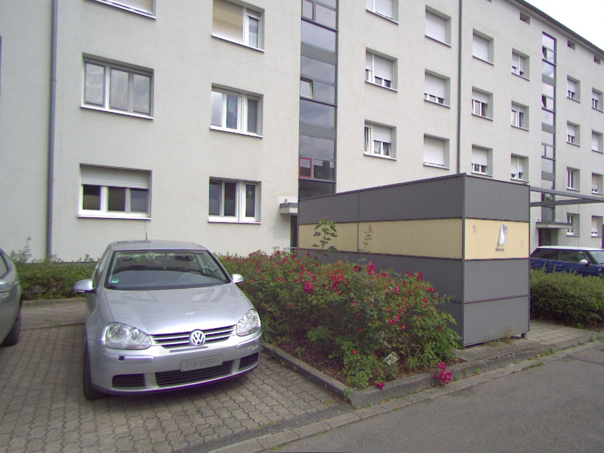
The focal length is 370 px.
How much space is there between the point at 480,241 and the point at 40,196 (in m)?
10.1

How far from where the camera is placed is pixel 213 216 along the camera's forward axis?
12.0 meters

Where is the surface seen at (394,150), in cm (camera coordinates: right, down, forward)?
(392, -310, 1560)

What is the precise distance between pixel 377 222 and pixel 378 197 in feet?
1.34

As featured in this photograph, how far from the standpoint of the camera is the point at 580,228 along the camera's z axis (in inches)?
942

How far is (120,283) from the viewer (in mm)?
5341

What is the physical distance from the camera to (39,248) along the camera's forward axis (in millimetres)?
9475

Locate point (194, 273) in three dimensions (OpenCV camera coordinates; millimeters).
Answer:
(-1428, 601, 5043)

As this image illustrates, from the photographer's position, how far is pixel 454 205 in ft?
16.3

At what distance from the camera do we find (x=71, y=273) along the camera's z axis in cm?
828

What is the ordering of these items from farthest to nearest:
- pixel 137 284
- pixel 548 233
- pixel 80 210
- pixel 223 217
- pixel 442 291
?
pixel 548 233
pixel 223 217
pixel 80 210
pixel 137 284
pixel 442 291

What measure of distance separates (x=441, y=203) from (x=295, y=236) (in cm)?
412

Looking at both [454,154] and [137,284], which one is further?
[454,154]

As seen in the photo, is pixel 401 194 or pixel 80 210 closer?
pixel 401 194

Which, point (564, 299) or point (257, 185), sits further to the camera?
point (257, 185)

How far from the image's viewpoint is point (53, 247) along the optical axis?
9600 millimetres

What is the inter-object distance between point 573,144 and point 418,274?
2479 cm

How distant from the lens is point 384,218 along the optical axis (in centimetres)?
619

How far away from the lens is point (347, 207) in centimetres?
704

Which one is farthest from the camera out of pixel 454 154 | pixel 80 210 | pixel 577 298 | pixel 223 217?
pixel 454 154

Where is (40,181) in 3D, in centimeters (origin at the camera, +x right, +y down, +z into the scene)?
(-649, -107, 949)

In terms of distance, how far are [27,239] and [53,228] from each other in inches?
22.8

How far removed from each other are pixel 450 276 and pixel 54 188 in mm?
9595
